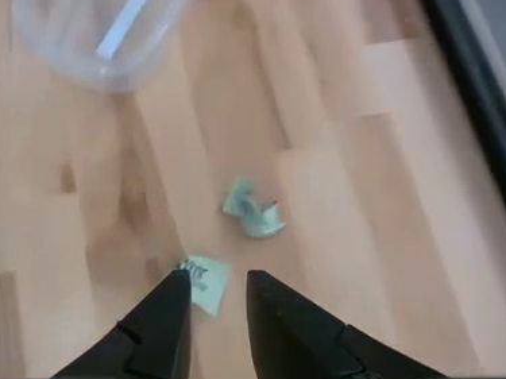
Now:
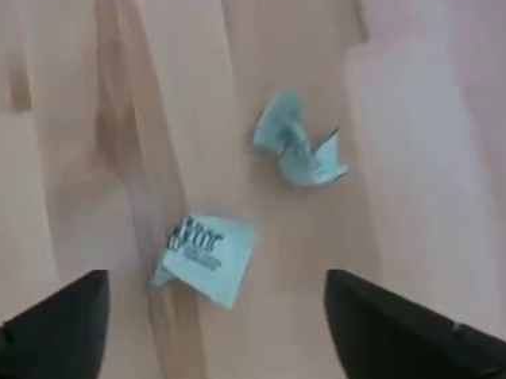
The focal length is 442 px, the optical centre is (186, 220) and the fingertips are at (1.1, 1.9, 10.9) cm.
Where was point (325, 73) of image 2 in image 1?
[266, 167]
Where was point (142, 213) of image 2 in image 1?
[152, 257]
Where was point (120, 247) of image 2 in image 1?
[138, 281]
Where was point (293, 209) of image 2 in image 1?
[251, 251]
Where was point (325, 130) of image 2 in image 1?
[268, 201]
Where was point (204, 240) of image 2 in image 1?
[196, 272]
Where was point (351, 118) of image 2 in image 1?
[285, 197]
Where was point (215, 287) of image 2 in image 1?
[205, 302]
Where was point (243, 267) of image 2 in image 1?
[222, 289]
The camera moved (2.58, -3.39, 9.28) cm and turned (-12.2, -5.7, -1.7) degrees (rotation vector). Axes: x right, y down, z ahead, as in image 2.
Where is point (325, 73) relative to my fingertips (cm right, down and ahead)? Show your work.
Match in image 1: (266, 167)
Lens distortion: small
With the camera's turn undone = (266, 167) rotated by (12.2, 5.7, 1.7) degrees = (321, 68)
Shift in y = 68 − 73 = -5 px, too small to triangulate
Estimated depth ≈ 18.8 cm
Right of the camera = (x − centre x) × depth ÷ focal length = (325 − 186) × 18.8 ÷ 442 = 5.9 cm
Down from the camera = (y − centre y) × depth ÷ focal length = (73 − 220) × 18.8 ÷ 442 = -6.3 cm
From the fingertips = (right, down, depth) − fingertips = (5.9, -6.3, 18.8) − (1.1, 1.9, 10.9) = (4.8, -8.2, 7.9) cm
If I closed now, would that point be between the fingertips? no
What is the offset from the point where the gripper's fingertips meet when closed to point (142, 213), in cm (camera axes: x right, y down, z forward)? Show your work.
Match in image 1: (152, 257)
Lens distortion: small
With the camera's turn undone = (152, 257) rotated by (12.2, 5.7, 1.7) degrees = (196, 162)
Shift in x = 196 − 142 = 54 px
Pixels from centre = 196 − 186 = 10 px
Depth = (focal length × move right − pixels from centre × move ahead) ÷ shift = (442 × 2.58 − 10 × 9.28) ÷ 54 = (1140.36 − 92.8) ÷ 54 = 1047.56 ÷ 54 = 19.4 cm
Right of the camera = (x − centre x) × depth ÷ focal length = (142 − 186) × 19.4 ÷ 442 = -1.9 cm
Down from the camera = (y − centre y) × depth ÷ focal length = (213 − 220) × 19.4 ÷ 442 = -0.3 cm
From the fingertips = (right, down, depth) − fingertips = (-1.9, -0.3, 19.4) − (1.1, 1.9, 10.9) = (-3.0, -2.2, 8.5) cm
If I closed now, would that point be between the fingertips? no
